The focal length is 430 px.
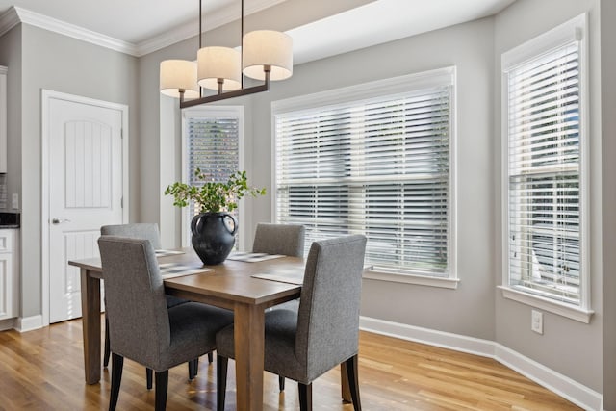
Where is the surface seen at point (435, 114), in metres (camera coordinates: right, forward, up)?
(0.97, 3.29, 0.70)

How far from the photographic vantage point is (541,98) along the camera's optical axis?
2.66 m

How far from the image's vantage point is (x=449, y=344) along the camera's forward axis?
3.23 metres

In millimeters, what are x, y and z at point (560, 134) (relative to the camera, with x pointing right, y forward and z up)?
(1471, 2508, 415)

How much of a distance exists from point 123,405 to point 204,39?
2.93m

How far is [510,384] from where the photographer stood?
8.54 ft

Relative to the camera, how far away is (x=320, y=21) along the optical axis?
10.1ft

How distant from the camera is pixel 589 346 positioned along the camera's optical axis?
7.57ft

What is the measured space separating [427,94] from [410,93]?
0.14 m

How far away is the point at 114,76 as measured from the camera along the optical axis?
4336mm

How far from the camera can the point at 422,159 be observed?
3.35 metres

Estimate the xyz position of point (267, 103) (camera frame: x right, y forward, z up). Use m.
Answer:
(-0.41, 4.27, 1.01)

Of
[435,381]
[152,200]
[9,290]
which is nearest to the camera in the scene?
[435,381]

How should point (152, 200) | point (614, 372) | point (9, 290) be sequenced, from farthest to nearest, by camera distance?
point (152, 200)
point (9, 290)
point (614, 372)

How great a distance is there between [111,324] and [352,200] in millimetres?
2218

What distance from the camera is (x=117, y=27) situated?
13.0ft

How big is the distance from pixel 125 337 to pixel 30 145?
255 cm

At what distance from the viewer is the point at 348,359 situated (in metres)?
2.15

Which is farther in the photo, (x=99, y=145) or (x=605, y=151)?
(x=99, y=145)

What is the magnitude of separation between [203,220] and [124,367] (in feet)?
4.05

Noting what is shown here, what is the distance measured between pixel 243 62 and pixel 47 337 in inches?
112

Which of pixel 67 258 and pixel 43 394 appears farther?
pixel 67 258

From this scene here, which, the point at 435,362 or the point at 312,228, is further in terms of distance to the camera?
the point at 312,228
